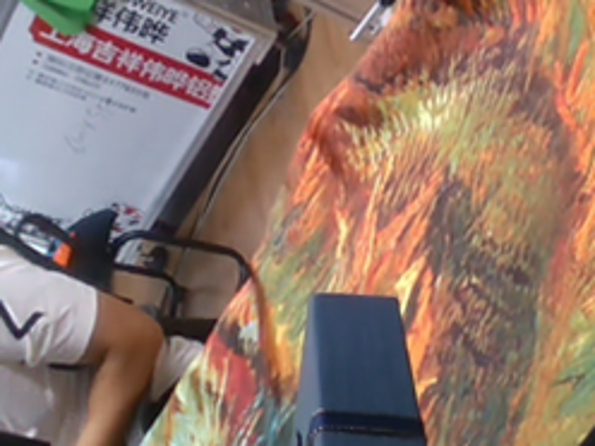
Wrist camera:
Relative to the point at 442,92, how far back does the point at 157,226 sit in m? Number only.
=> 2.86
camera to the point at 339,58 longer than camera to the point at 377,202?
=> yes
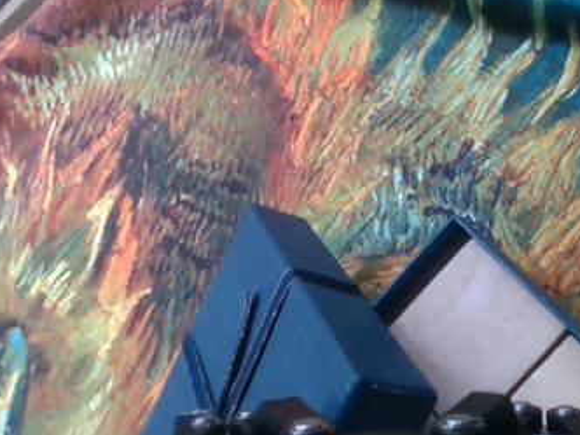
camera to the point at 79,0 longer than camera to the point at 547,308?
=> yes
